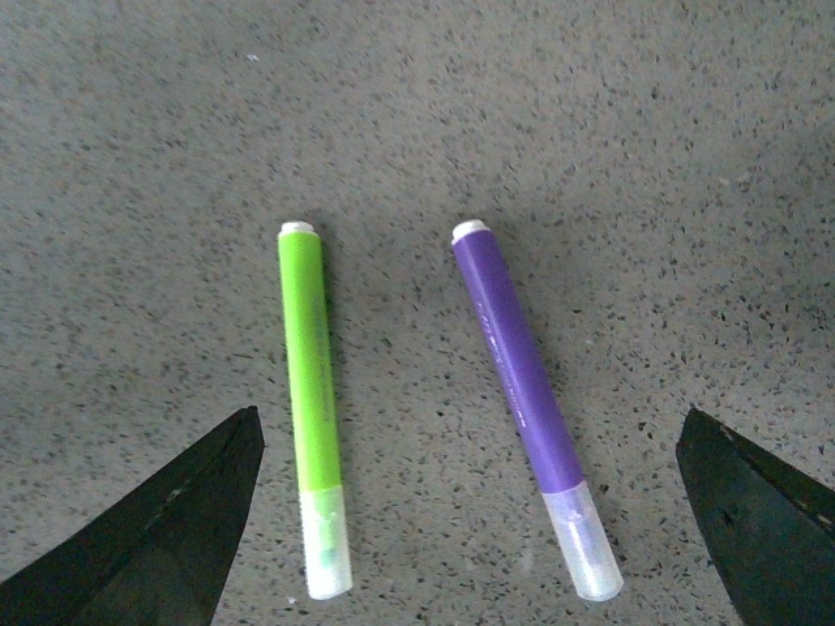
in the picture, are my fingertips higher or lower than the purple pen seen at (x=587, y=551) Higher
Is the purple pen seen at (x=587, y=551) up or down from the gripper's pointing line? Down
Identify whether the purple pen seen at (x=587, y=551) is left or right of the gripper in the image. Right
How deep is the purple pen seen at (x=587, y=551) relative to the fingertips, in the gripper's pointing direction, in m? Approx. 0.028 m
